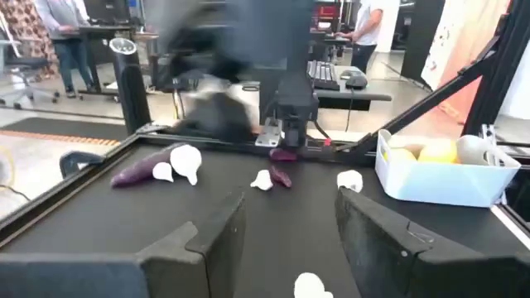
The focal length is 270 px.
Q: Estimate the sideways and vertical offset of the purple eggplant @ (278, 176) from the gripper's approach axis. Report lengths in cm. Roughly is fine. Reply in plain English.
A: In the tool frame, pointing the fingers straight at the purple eggplant @ (278, 176) calls for a shift of 1 cm to the right and 16 cm down.
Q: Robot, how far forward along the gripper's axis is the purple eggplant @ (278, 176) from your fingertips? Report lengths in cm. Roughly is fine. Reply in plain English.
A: The approach depth from the fingertips to the purple eggplant @ (278, 176) is about 36 cm.
